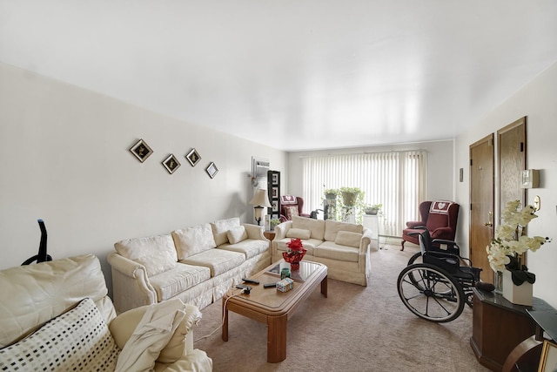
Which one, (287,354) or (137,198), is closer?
(287,354)

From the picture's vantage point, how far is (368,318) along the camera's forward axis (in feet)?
7.97

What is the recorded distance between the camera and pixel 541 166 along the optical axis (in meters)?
1.97

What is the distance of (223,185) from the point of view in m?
4.36

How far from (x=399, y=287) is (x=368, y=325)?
604mm

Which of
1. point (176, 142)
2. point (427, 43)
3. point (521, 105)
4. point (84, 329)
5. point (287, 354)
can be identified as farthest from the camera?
point (176, 142)

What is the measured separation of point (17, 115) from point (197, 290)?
2.37m

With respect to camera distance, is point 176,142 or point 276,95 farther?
point 176,142

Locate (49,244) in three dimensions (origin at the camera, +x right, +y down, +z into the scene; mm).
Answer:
(-2219, 564, 2139)

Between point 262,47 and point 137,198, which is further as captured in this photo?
point 137,198

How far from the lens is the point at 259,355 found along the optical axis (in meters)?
1.90

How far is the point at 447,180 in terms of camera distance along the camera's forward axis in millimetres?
5055

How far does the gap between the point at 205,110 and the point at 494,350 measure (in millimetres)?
3831

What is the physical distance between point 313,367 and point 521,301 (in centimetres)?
169

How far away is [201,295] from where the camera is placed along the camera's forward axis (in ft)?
8.54

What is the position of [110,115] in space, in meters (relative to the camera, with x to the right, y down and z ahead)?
(-1.99, -0.83, 2.62)

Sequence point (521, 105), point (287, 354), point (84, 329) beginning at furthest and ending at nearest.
1. point (521, 105)
2. point (287, 354)
3. point (84, 329)

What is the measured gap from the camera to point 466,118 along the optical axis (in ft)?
11.4

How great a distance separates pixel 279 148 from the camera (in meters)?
6.34

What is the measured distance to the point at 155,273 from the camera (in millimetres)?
2477

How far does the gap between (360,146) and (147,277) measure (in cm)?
544

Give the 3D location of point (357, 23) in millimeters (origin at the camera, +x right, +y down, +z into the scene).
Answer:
(493, -1019, 1384)

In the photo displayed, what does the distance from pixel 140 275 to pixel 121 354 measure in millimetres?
1010
